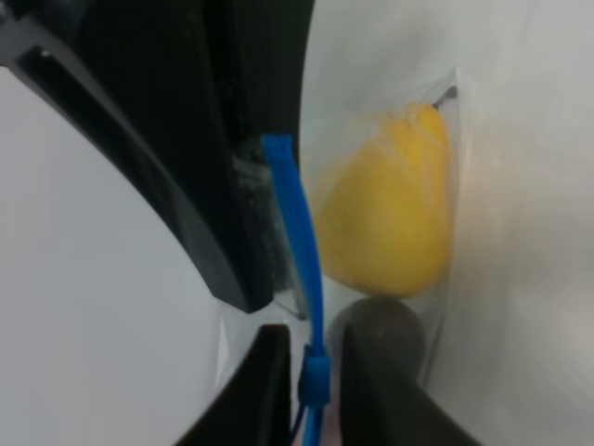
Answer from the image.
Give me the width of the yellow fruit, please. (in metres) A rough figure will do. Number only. 0.05
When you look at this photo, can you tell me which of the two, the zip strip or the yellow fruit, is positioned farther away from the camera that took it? yellow fruit
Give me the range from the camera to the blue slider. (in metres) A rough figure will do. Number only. 0.12
